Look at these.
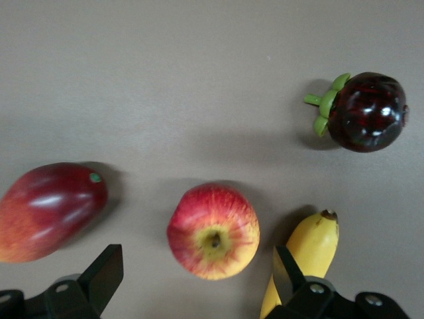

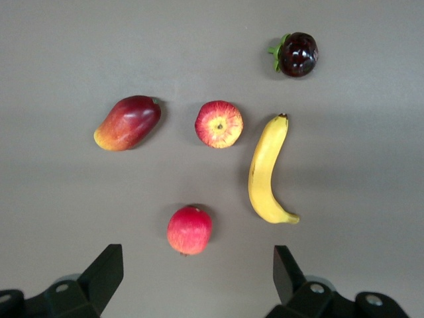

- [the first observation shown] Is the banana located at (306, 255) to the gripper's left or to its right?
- Hmm, right.
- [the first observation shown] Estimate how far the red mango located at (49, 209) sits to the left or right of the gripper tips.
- It's 117 mm left.
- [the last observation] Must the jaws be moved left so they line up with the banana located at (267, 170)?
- no
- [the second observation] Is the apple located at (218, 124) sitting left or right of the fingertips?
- It's right for the apple located at (218, 124).
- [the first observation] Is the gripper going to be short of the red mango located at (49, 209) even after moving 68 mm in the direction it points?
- no
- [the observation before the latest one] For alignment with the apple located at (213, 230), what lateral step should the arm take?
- Roughly 10 mm right.
